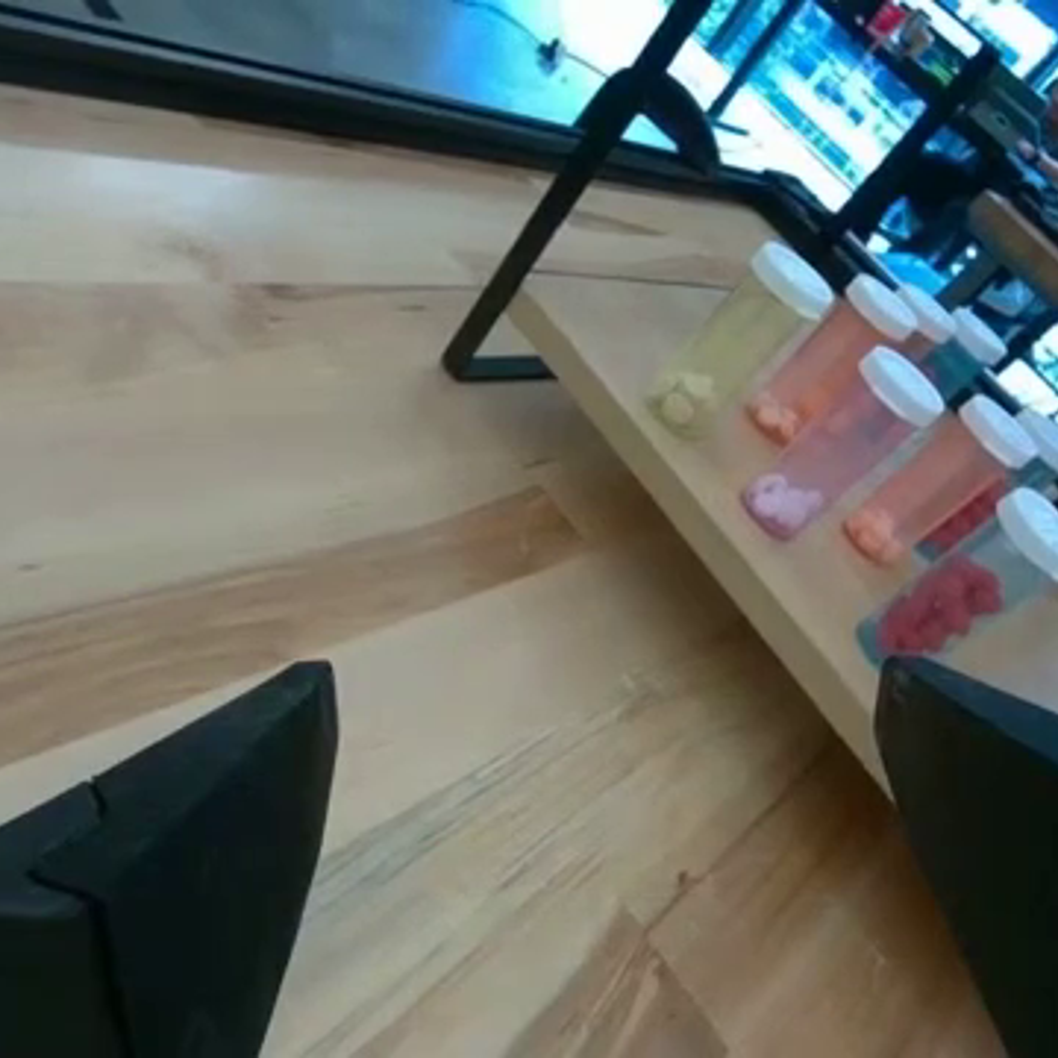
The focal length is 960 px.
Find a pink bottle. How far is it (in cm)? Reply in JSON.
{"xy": [886, 407], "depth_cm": 26.9}
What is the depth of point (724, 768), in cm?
28.3
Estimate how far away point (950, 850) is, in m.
0.090
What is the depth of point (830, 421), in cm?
28.5
